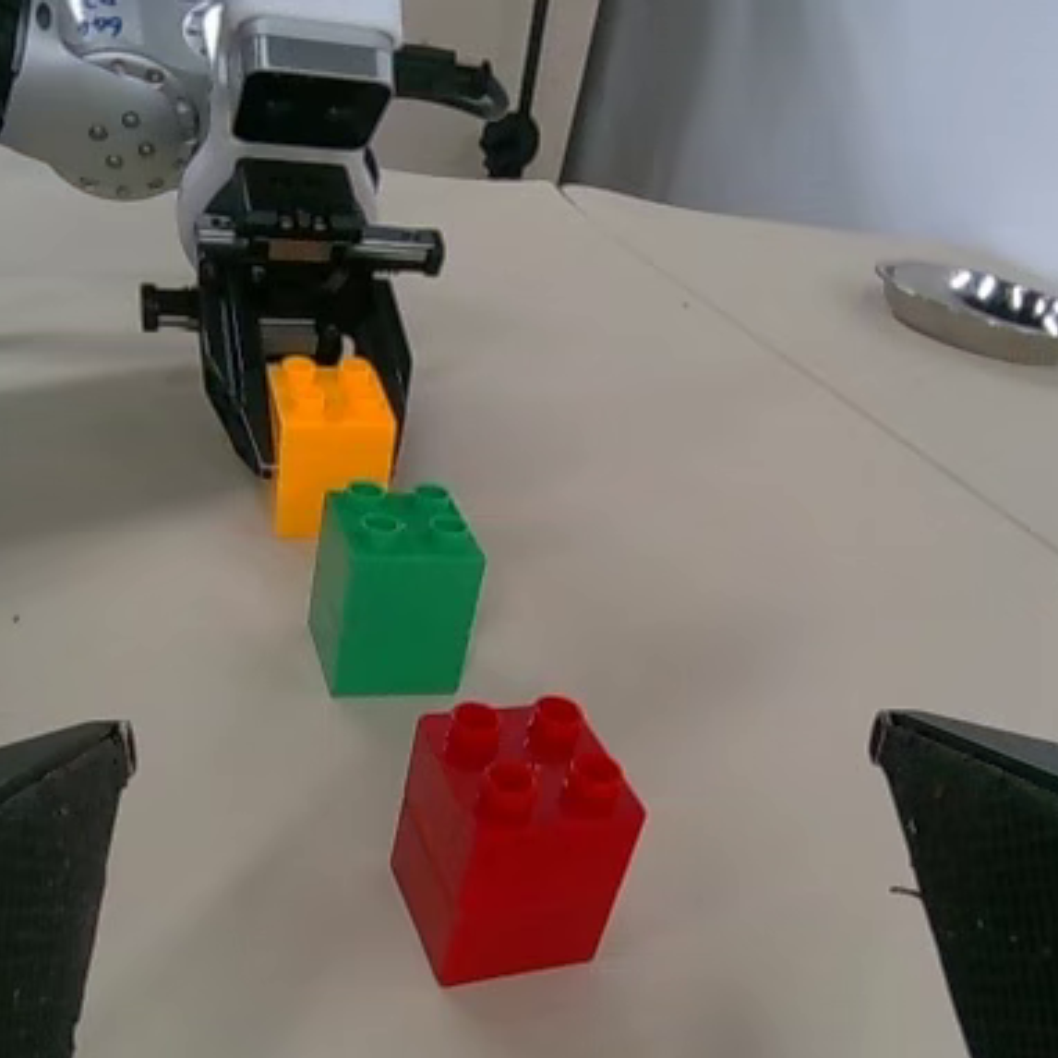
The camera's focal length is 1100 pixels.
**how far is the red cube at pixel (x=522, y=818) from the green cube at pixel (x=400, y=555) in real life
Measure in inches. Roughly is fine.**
3 inches

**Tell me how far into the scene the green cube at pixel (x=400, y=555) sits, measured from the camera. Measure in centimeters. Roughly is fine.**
24 centimeters

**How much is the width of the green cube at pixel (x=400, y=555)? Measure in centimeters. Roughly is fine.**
4 centimeters

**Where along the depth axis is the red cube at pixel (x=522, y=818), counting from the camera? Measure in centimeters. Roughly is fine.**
18 centimeters

